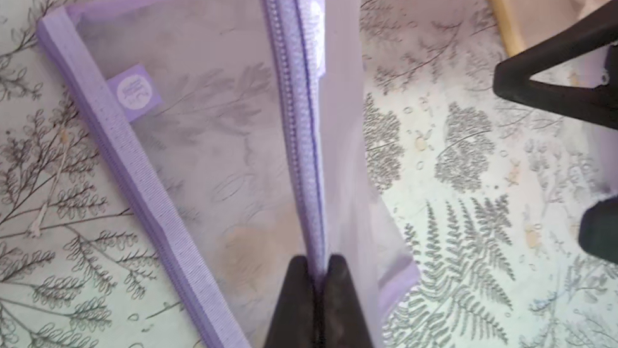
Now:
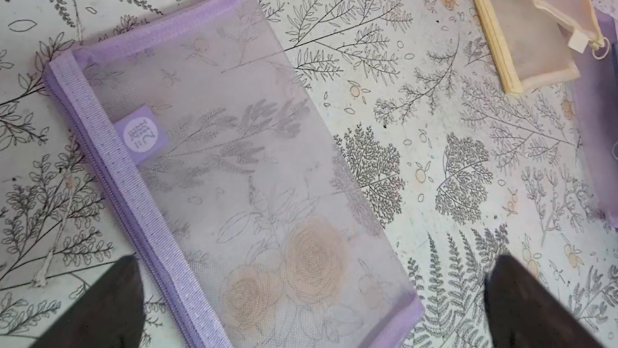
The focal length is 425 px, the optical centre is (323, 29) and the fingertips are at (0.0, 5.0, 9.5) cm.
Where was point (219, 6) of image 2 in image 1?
out of view
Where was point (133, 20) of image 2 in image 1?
out of view
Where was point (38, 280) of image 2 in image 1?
[33, 231]
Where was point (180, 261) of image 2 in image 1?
[173, 217]
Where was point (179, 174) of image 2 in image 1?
[174, 133]
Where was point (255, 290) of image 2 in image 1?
[249, 248]
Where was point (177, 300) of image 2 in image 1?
[170, 254]
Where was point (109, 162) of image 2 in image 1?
[102, 118]
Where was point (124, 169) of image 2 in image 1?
[117, 126]
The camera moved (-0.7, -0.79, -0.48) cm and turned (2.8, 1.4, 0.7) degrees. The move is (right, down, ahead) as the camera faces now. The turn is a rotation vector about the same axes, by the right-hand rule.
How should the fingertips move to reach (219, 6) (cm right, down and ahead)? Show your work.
Same point in image 1: out of view, so can't triangulate
Depth ≈ 24.8 cm
Right of the camera = (x − centre x) × depth / focal length = (219 − 323) × 24.8 / 425 = -6.1 cm
Down from the camera = (y − centre y) × depth / focal length = (6 − 29) × 24.8 / 425 = -1.3 cm
From the fingertips = (right, down, depth) − fingertips = (-6.1, -1.3, 24.8) − (0.0, 5.0, 9.5) = (-6.1, -6.3, 15.3) cm
Would the fingertips close on that exact spot? no
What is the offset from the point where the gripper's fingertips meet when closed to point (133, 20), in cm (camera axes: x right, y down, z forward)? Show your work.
Same point in image 1: out of view, so can't triangulate
Depth ≈ 22.7 cm
Right of the camera = (x − centre x) × depth / focal length = (133 − 323) × 22.7 / 425 = -10.1 cm
Down from the camera = (y − centre y) × depth / focal length = (20 − 29) × 22.7 / 425 = -0.5 cm
From the fingertips = (right, down, depth) − fingertips = (-10.1, -0.5, 22.7) − (0.0, 5.0, 9.5) = (-10.1, -5.5, 13.2) cm
Would the fingertips close on that exact spot? no
